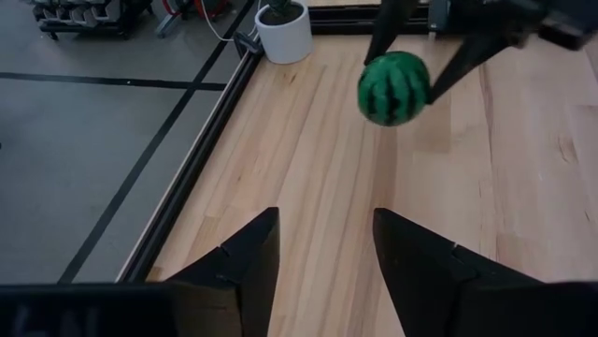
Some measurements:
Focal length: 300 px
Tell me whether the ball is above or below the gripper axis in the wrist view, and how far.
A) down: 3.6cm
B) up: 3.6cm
B
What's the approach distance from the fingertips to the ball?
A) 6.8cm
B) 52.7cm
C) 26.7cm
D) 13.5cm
D
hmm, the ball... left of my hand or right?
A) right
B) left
A
